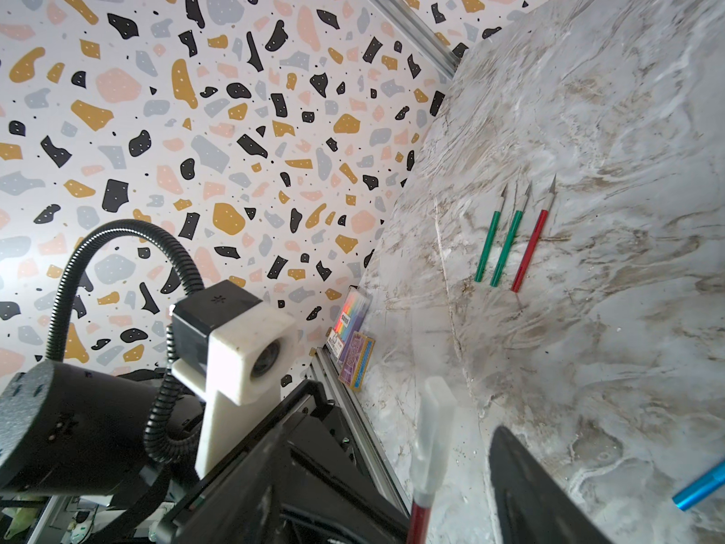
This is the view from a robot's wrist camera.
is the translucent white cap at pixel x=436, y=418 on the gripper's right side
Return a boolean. true
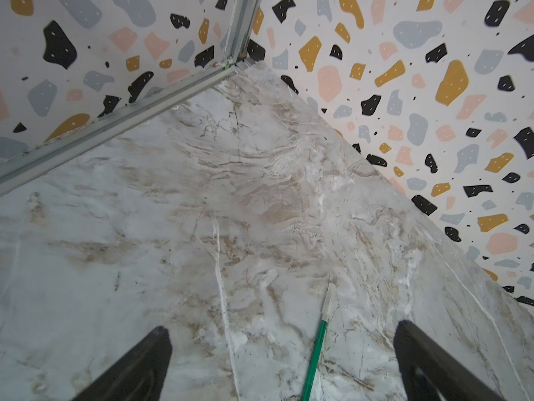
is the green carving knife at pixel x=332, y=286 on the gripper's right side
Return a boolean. true
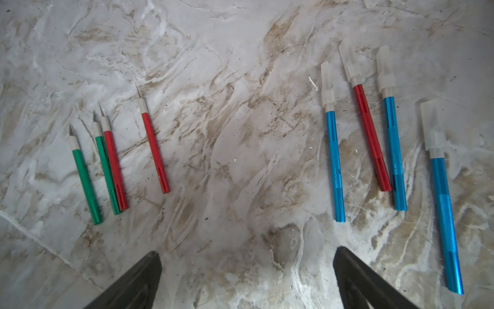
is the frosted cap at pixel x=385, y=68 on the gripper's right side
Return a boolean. true
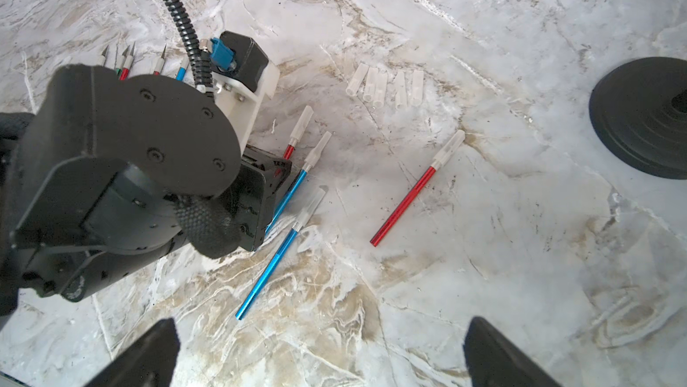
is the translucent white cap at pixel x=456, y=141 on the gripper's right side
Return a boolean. true
